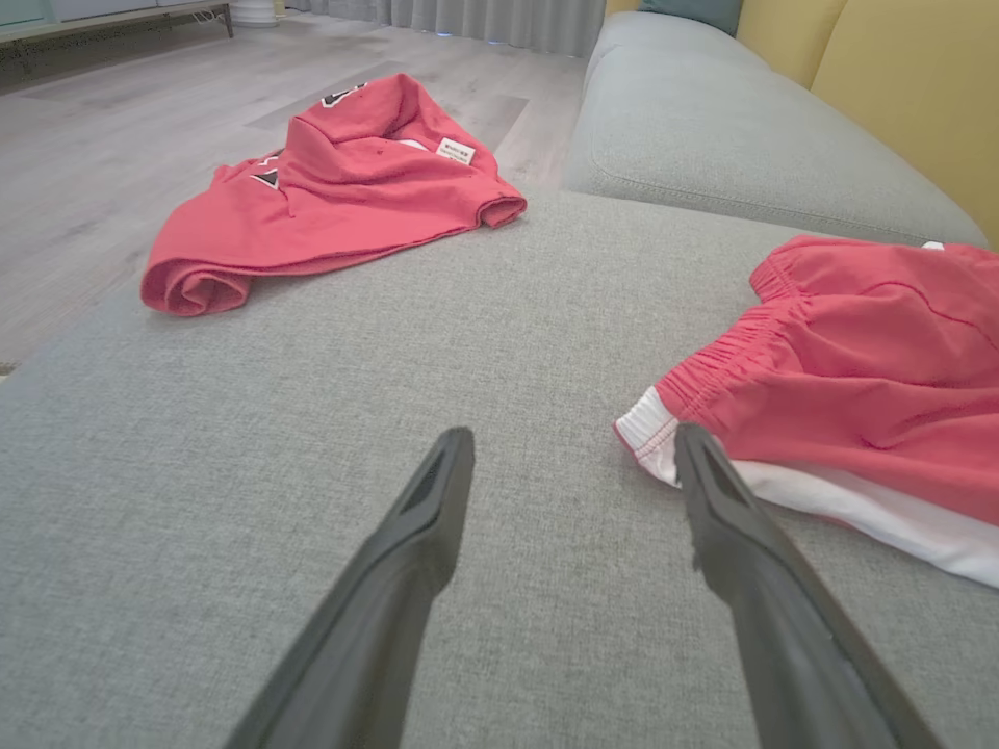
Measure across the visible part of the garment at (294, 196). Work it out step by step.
Actual size ≈ 22.1 cm
Edge pixels: (156, 240), (475, 141)
Apparent size = √((475 - 156)² + (240 - 141)²) = 334 px
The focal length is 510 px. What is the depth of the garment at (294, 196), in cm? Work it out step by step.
Depth = focal length · actual size / apparent size = 510 · 22.1 / 334 = 33.7 cm
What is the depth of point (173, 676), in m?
0.140
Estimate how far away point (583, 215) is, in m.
0.383
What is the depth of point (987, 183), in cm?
71.2
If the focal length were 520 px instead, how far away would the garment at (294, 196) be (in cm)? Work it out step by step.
Depth = focal length · actual size / apparent size = 520 · 22.1 / 334 = 34.4 cm
